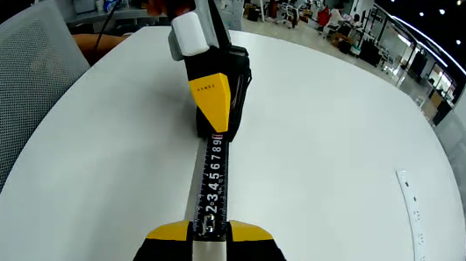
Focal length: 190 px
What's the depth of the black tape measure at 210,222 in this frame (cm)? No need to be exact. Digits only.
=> 12
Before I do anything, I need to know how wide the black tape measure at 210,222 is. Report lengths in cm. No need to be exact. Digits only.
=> 2
